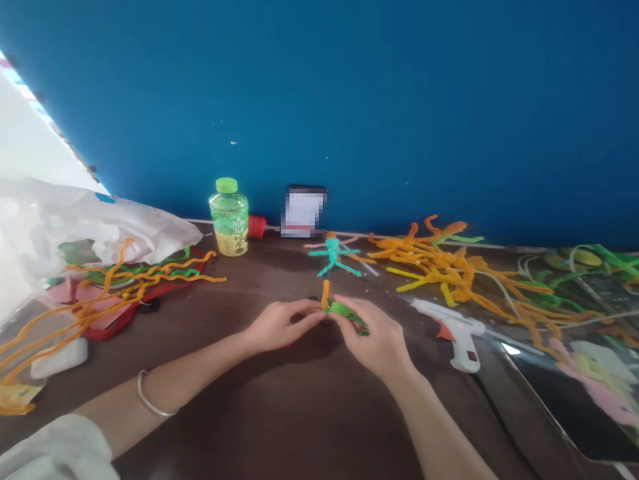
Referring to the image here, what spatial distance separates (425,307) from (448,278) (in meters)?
0.100

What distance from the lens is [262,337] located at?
251 mm

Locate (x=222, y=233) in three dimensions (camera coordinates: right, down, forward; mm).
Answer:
(-168, -17, 341)

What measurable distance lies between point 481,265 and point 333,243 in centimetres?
32.5

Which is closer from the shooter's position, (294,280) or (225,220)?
(225,220)

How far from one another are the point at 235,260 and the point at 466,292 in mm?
438

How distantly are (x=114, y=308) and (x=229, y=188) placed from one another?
309mm

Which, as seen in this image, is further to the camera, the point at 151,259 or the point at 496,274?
the point at 496,274

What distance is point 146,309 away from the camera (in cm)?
28.5

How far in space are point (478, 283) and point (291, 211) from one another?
44.0 centimetres

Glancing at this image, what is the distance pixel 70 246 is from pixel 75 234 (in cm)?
4.7

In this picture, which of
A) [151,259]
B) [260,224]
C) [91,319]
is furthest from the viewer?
[260,224]

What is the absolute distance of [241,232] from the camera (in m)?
0.357

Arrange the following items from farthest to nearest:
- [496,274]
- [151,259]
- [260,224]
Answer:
[496,274] > [260,224] > [151,259]

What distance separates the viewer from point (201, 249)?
408mm

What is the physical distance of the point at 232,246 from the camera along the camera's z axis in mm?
379

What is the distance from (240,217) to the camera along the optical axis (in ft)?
1.058

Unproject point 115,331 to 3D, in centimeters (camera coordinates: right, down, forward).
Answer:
(-30.2, 18.3, 25.4)

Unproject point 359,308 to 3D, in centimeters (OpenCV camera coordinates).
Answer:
(4.4, 10.9, 27.4)

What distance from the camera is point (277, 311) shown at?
28.2cm

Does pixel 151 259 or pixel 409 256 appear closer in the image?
pixel 151 259

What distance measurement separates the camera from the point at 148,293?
0.997 ft

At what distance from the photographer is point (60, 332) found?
0.219 m
